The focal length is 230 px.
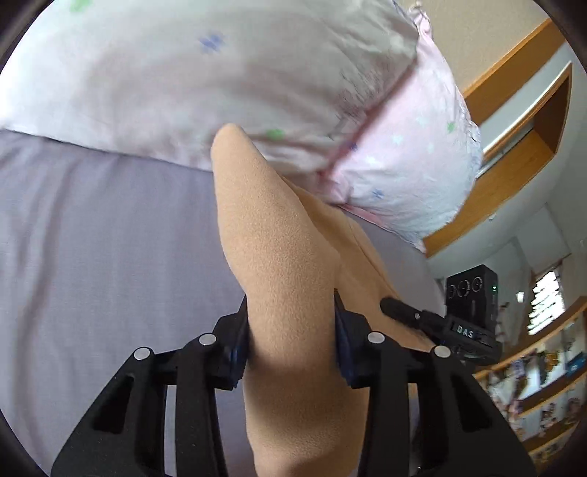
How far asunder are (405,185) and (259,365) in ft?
1.100

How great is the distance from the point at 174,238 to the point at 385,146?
1.007ft

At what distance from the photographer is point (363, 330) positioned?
0.085 m

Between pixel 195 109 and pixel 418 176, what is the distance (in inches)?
12.80

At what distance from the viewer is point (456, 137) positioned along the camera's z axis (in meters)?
0.275

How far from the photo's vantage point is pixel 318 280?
105 mm

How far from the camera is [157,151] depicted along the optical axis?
17.1 centimetres

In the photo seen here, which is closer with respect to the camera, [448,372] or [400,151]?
[448,372]

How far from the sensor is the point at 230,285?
0.171 meters

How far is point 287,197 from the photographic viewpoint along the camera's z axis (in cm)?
13.3

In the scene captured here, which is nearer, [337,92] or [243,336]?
[243,336]

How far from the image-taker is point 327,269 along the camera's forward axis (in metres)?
0.114

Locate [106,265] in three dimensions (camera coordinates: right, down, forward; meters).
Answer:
(-0.125, 0.022, 0.113)

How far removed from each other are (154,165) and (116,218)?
0.076 meters

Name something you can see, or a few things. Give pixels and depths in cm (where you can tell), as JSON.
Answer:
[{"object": "grey bedsheet", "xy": [91, 239]}, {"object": "floral pillows", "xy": [219, 73], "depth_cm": 13.6}, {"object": "tan fleece garment", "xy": [278, 257], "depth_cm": 10.8}]

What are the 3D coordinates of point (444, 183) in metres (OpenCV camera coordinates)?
(0.293, -0.094, 0.343)

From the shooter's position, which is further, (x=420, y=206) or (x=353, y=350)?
(x=420, y=206)

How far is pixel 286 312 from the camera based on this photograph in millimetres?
94
